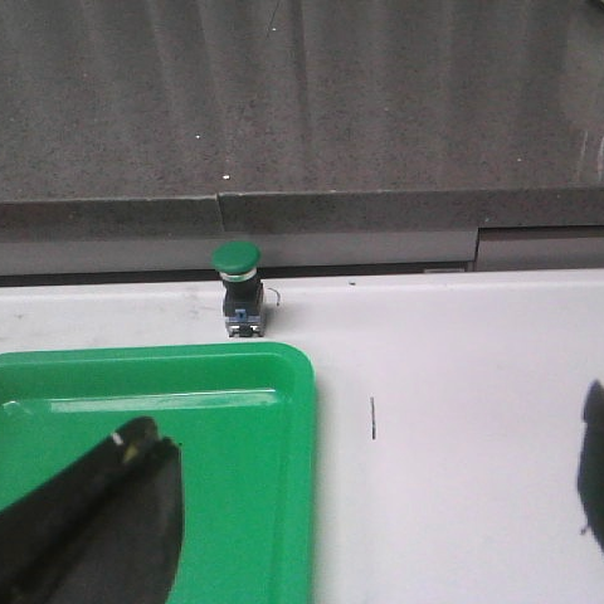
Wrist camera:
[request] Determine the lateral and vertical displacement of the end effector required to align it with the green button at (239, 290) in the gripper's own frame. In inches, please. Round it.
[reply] Left by 4 inches, down by 4 inches
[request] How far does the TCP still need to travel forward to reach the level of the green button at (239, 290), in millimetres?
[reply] 360 millimetres
